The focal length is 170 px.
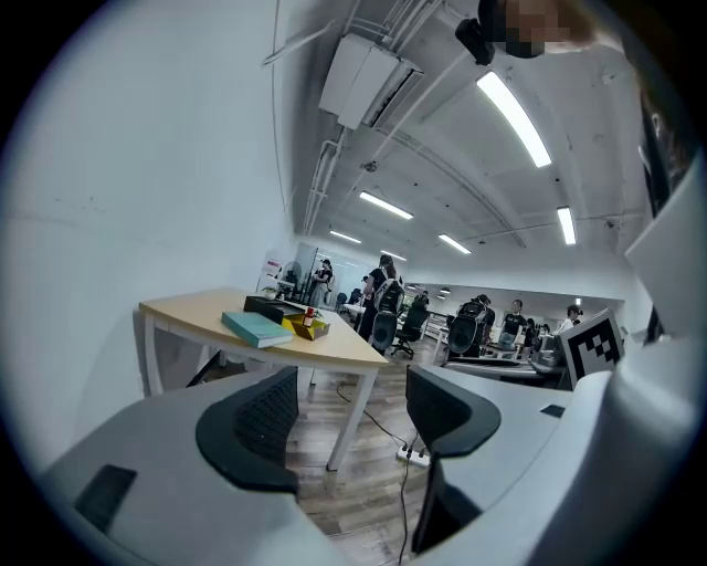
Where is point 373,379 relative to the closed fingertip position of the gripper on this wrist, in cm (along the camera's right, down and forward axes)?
(7.9, 36.8, 55.8)

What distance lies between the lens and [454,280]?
16.947 ft

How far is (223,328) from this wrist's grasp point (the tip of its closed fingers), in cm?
61.9

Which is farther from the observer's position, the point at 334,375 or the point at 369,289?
the point at 369,289

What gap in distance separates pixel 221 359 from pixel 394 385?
1.966m

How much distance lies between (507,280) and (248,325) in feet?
20.901

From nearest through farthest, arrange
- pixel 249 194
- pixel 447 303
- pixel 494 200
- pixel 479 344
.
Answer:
1. pixel 249 194
2. pixel 479 344
3. pixel 494 200
4. pixel 447 303

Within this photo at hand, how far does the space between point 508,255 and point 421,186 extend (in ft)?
12.356

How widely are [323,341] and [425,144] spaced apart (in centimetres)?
310.3

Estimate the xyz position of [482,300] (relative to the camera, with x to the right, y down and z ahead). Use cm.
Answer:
(177.7, 23.1, 197.9)

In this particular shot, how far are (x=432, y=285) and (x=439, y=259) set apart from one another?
1.031 metres

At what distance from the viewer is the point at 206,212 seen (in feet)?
2.344

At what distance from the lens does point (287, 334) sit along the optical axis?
587mm

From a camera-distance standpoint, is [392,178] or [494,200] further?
[392,178]

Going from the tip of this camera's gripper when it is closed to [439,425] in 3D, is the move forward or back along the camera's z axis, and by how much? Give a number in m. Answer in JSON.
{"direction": "back", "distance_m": 0.052}

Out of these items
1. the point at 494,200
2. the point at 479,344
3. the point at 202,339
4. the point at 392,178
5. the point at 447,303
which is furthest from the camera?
the point at 447,303

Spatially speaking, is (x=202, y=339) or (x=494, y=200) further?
(x=494, y=200)

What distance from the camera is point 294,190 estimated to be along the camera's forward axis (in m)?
3.289

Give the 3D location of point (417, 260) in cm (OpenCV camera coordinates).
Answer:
(231.5, -85.3, 587.9)

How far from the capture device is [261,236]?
6.680ft

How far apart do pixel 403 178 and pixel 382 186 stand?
0.660 meters

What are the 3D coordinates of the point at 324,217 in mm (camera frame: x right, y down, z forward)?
(-1085, -2425, 5804)

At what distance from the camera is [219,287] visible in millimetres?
1155

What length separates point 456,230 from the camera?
4619mm

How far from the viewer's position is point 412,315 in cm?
340.8

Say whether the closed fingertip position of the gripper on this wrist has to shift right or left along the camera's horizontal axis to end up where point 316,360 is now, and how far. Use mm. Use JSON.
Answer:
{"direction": "left", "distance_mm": 144}

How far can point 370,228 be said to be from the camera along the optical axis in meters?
5.927
